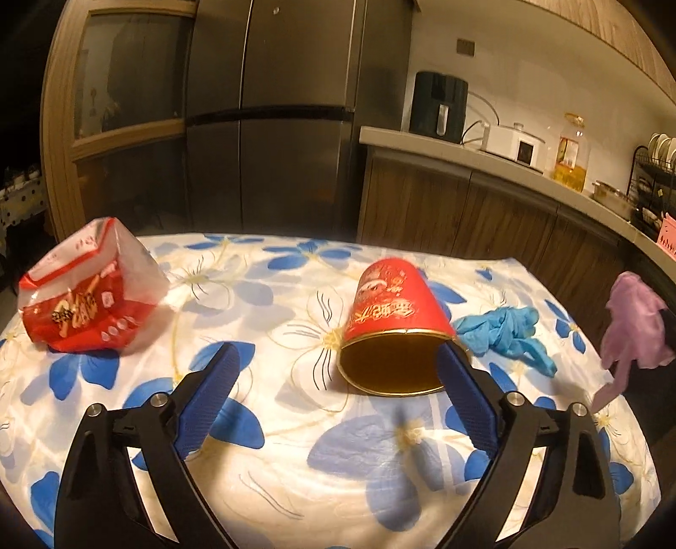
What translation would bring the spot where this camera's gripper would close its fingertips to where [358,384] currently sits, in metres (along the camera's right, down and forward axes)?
(0.013, 0.028, 0.013)

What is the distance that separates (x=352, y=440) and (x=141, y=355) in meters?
0.153

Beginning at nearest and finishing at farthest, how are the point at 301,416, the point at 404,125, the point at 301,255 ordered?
the point at 301,416
the point at 301,255
the point at 404,125

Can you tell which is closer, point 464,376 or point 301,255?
point 464,376

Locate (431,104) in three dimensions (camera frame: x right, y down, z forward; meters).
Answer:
(0.360, -0.648, 0.784)

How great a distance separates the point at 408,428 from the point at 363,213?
75.6 centimetres

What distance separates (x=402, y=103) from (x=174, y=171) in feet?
3.568

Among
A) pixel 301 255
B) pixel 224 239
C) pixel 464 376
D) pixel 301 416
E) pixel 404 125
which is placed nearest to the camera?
pixel 464 376

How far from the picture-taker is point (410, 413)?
0.454 feet

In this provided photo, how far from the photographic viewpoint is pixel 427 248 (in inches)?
30.94

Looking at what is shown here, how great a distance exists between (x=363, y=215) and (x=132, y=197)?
36.60 inches

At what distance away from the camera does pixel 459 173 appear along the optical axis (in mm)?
638

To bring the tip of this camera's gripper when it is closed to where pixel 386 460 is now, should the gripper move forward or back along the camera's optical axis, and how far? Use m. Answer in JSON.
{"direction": "back", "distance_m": 0.019}

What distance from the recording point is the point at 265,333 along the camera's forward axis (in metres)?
0.183

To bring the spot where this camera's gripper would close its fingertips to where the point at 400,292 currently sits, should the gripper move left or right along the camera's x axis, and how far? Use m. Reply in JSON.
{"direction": "right", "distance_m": 0.039}

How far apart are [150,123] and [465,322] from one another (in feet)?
3.799

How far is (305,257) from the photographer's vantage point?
11.13 inches

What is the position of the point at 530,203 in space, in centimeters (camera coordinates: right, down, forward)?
(55.4, -20.8, 57.5)

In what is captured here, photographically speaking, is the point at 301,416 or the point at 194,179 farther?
the point at 194,179

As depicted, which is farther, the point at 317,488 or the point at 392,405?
the point at 392,405

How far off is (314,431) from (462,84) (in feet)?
3.865

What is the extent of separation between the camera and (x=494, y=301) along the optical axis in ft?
0.886

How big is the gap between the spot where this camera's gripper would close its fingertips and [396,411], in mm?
60

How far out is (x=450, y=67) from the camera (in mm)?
841

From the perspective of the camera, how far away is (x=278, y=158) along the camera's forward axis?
2.306ft

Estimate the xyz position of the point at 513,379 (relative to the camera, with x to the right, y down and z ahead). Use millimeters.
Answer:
(140, 82, 159)

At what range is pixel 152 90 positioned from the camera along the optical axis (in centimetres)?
66.5
